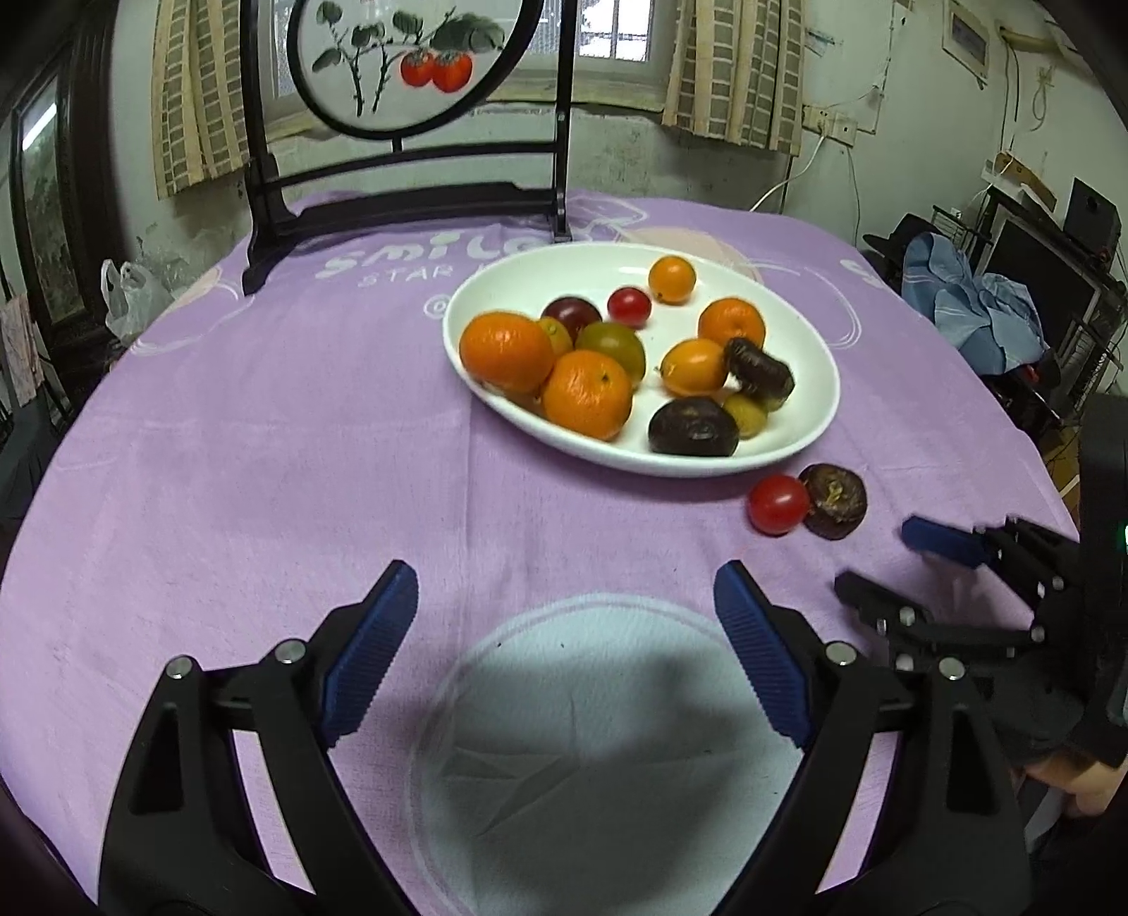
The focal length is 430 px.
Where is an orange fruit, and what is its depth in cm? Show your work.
Position in the image: (589, 399)
Opposite edges: (548, 378), (631, 408)
Size in the image = sqrt((631 - 548)^2 + (408 - 378)^2) = 88 px
Actual size ≈ 4.0 cm
Distance from the camera = focal length * actual size / size in the image = 430 * 4.0 / 88 = 19.5 cm
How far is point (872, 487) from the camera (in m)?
0.212
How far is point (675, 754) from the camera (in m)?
0.125
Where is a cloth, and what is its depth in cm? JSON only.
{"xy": [295, 437], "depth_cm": 21.6}
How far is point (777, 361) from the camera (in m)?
0.197
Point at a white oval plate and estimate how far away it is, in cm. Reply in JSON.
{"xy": [526, 281], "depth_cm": 31.2}
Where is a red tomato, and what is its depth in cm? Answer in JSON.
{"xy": [777, 500], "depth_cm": 18.3}
